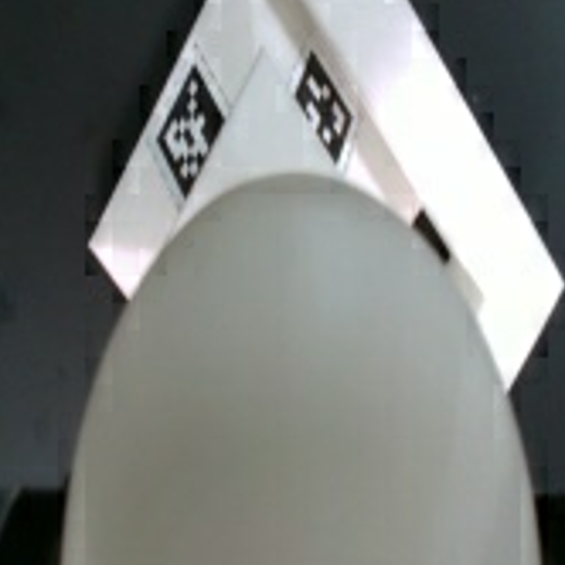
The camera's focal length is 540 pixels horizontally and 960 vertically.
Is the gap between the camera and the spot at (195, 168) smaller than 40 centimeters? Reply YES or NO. YES
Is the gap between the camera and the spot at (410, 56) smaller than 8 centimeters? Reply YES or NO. NO
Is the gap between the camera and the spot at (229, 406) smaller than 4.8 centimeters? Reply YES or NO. NO
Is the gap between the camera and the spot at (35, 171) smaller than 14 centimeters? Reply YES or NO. NO
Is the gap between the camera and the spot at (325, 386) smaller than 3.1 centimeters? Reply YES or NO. NO
